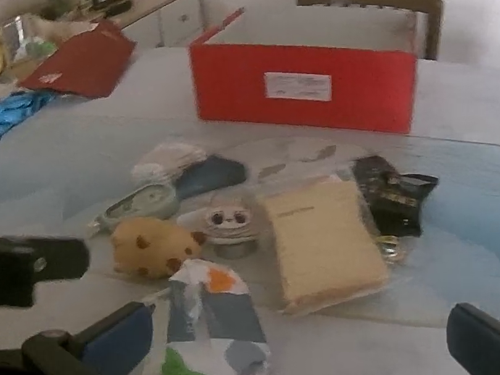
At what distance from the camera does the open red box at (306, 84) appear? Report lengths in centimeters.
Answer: About 54.2 cm from the camera.
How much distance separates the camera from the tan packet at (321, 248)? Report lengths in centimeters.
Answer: Roughly 34.8 cm from the viewpoint.
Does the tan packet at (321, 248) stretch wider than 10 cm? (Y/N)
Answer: N.
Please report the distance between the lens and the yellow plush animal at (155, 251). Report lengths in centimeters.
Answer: About 34.7 cm.
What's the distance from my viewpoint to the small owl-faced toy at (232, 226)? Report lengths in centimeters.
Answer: About 37.3 cm from the camera.
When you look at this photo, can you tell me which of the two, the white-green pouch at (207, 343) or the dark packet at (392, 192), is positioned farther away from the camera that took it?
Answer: The dark packet lies farther out.
